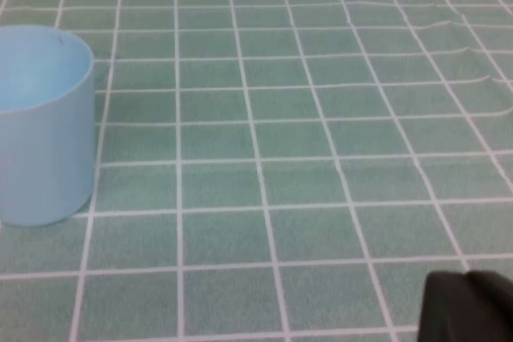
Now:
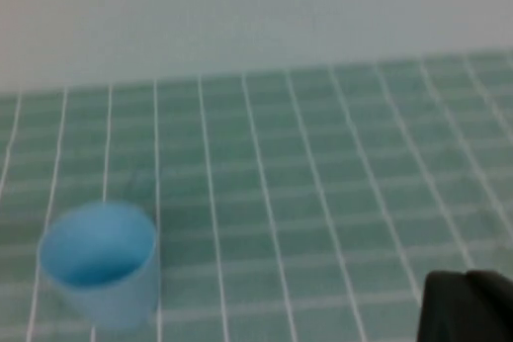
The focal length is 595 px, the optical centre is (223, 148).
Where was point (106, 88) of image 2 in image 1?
out of view
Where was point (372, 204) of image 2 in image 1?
[379, 109]
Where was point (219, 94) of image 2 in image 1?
out of view
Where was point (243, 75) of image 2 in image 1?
out of view
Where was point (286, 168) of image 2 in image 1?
[273, 67]
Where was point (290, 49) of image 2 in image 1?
out of view
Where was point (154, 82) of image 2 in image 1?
out of view
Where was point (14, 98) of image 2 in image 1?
out of view
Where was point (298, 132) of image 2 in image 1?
[291, 34]
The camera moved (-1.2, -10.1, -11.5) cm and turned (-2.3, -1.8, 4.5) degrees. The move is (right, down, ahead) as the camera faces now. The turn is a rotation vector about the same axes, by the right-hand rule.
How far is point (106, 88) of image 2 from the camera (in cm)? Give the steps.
In image 1: out of view, so can't triangulate
Depth by eye: about 65.2 cm
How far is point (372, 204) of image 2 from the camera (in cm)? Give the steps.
In image 1: (379, 109)
Lens distortion: small
With the camera's turn undone = (379, 109) rotated by (2.3, 1.8, -4.5) degrees = (395, 71)
Parallax in y = 71 - 204 = -133 px
Pixels from centre = 71 - 148 = -77 px
Depth = (focal length * move down - pixels from centre * move ahead) / parallax = (595 * (-10.1) - (-77) * (-11.5)) / (-133) = (-6009.5 - 885.5) / (-133) = -6895 / (-133) = 51.8 cm
